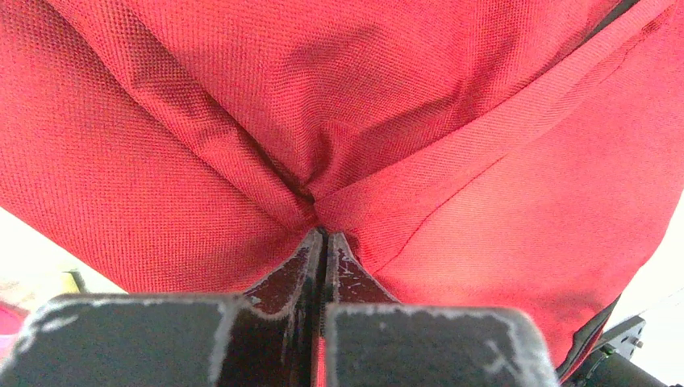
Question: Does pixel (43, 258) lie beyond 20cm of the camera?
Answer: no

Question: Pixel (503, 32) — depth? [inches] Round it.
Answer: about 5in

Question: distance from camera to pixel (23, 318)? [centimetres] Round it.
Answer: about 13cm

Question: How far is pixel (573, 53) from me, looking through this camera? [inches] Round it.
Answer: about 6in

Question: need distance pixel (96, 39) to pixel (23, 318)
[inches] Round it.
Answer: about 4in

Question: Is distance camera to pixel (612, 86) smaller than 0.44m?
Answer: yes

